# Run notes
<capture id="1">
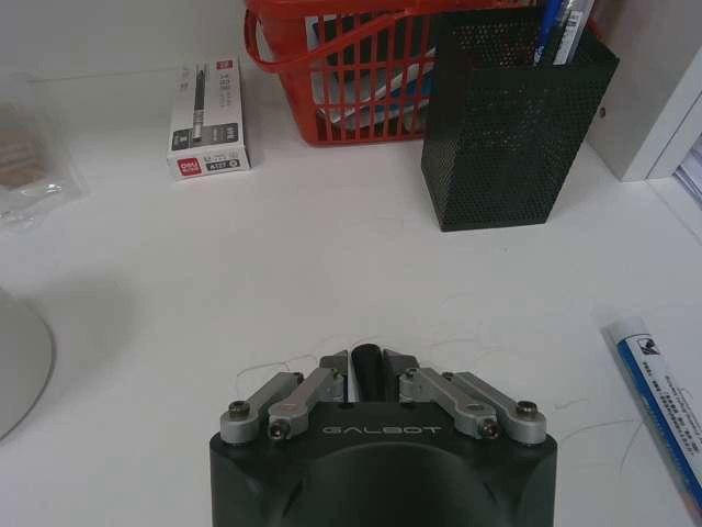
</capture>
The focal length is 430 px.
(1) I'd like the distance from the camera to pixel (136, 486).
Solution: about 19.2 cm
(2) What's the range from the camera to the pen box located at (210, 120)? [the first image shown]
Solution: about 33.2 cm
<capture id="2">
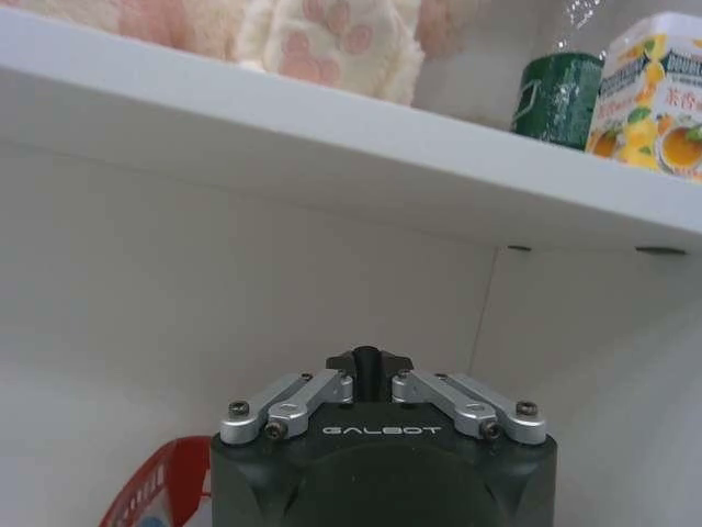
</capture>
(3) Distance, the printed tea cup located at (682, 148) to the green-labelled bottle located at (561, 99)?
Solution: about 7.7 cm
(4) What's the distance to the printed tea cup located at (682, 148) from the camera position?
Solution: about 18.6 cm
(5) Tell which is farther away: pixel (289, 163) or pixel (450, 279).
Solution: pixel (450, 279)
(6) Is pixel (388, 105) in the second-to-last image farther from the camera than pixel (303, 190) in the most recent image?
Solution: yes
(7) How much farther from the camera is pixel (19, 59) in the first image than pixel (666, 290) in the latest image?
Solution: 21.2 cm
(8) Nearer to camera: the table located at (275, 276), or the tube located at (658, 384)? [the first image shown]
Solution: the tube
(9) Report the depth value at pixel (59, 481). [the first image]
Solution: about 19.5 cm
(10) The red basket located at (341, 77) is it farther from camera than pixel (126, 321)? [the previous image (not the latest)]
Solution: yes
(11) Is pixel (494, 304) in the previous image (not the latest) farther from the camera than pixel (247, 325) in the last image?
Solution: no
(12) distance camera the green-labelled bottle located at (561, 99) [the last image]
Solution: about 24.4 cm
